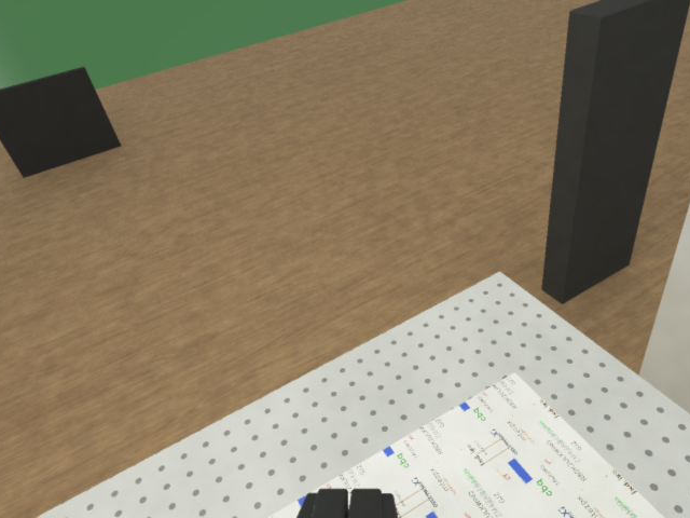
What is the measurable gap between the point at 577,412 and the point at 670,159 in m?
2.308

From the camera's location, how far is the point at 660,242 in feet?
5.901

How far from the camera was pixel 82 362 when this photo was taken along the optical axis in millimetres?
1807

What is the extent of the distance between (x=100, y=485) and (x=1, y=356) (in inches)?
73.34

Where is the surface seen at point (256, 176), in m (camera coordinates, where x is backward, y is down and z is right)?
(-2.646, -0.411, -0.440)

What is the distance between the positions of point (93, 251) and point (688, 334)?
227.1 cm

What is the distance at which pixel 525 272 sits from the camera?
5.878 feet

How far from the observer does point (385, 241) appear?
206.0 centimetres

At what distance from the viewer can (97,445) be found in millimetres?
1531

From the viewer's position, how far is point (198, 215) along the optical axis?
7.994 ft

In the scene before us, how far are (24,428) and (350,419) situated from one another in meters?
1.634

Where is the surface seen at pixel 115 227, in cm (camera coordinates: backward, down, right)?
(-246.8, -14.5, -104.4)

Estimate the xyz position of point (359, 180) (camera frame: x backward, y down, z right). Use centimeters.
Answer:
(-245.7, -36.6, 7.0)

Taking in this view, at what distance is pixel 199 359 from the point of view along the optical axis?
1.724 meters

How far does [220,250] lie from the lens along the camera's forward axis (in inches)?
86.11

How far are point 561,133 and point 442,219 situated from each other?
0.799m

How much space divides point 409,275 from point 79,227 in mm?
1611

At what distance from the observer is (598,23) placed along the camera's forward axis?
1.122 metres
